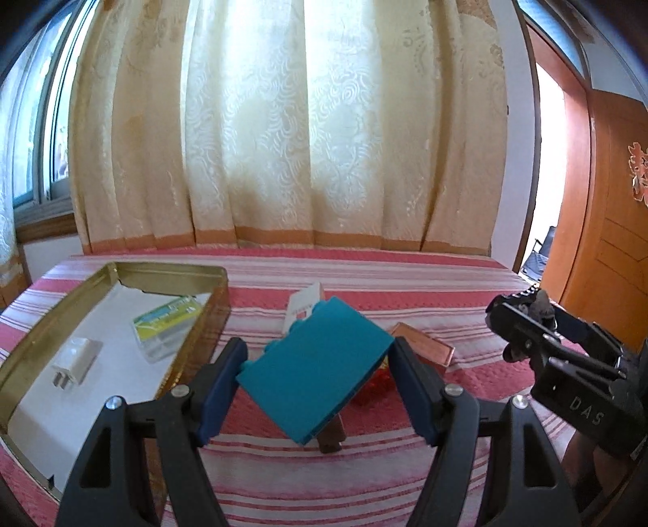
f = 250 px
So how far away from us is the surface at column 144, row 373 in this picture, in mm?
172
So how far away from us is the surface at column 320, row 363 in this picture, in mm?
99
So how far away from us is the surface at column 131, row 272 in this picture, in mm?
276
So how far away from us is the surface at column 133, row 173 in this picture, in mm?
364
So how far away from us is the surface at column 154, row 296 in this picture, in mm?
282
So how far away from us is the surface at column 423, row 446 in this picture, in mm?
143
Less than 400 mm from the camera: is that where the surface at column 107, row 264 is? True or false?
True
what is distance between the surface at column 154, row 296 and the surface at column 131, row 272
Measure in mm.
53
